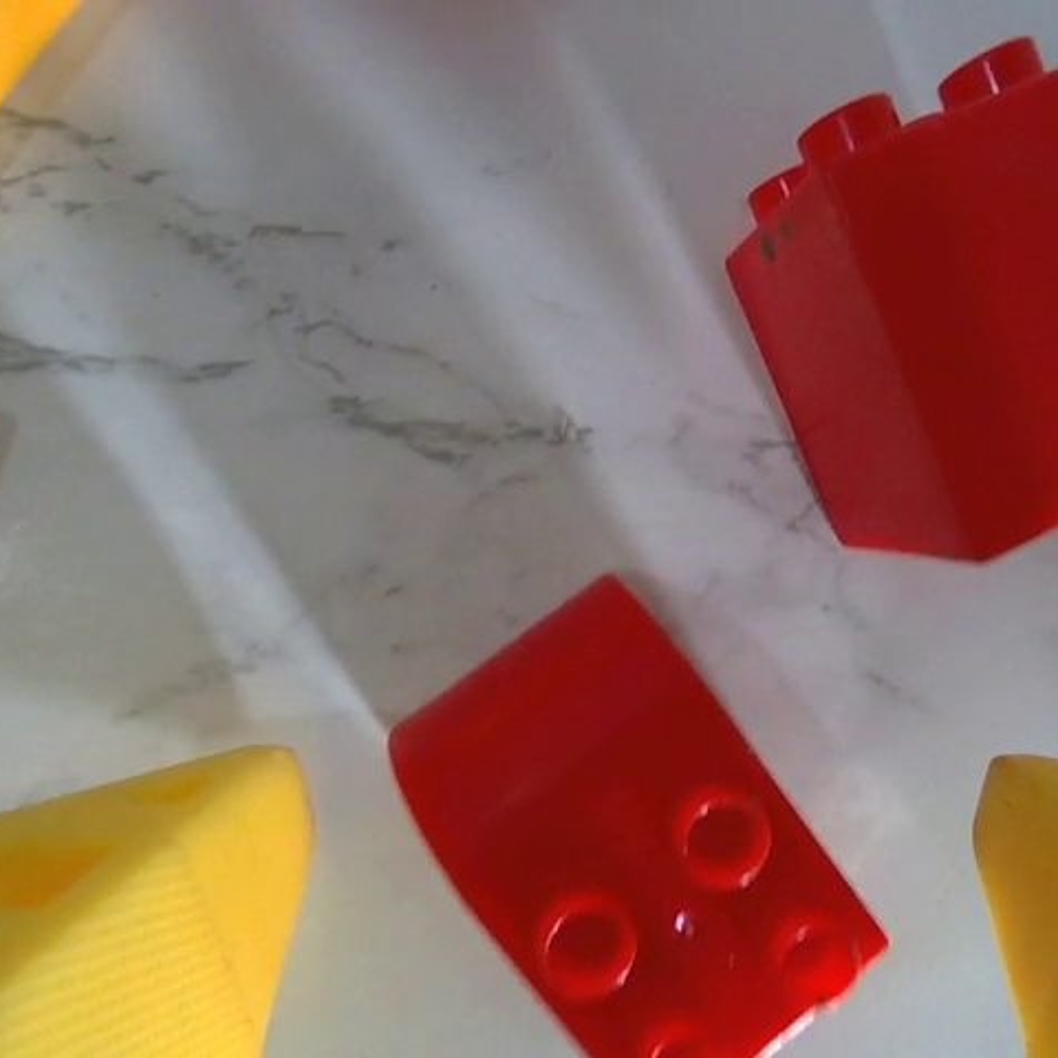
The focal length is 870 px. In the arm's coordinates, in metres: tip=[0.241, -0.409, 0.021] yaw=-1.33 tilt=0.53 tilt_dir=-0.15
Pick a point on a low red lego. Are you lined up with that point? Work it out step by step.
Low red lego: pixel (633, 849)
Going straight down, the gripper lands at: (642, 794)
Offset right in the image ≈ -0.003 m
Offset up in the image ≈ 0.000 m
Image right, in the arm's axes = (cos(yaw), sin(yaw)) = (cos(-1.33), sin(-1.33)) = (0.238, -0.971)
Image up, in the arm's axes = (-sin(yaw), cos(yaw)) = (0.971, 0.238)
Move = offset right * image right + offset up * image up = -0.003 * (0.238, -0.971) + 0.000 * (0.971, 0.238) = (-0.001, 0.003) m
New position = tip + move = (0.241, -0.409) + (-0.001, 0.003) = (0.240, -0.406) m
Length of the move = sqrt((-0.001)^2 + 0.003^2) = 0.003 m
Lined up (within 0.02 m)? 0.003 < 0.02, so yes
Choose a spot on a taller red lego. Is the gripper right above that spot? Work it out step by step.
Taller red lego: pixel (992, 309)
Going straight down, the gripper lands at: (642, 794)
Offset right in the image ≈ 0.027 m
Offset up in the image ≈ 0.050 m
Image right, in the arm's axes = (cos(yaw), sin(yaw)) = (cos(-1.33), sin(-1.33)) = (0.238, -0.971)
Image up, in the arm's axes = (-sin(yaw), cos(yaw)) = (0.971, 0.238)
Move = offset right * image right + offset up * image up = 0.027 * (0.238, -0.971) + 0.050 * (0.971, 0.238) = (0.055, -0.014) m
New position = tip + move = (0.241, -0.409) + (0.055, -0.014) = (0.296, -0.423) m
Length of the move = sqrt(0.055^2 + (-0.014)^2) = 0.057 m
Lined up (within 0.02 m)? 0.057 >= 0.02, so no
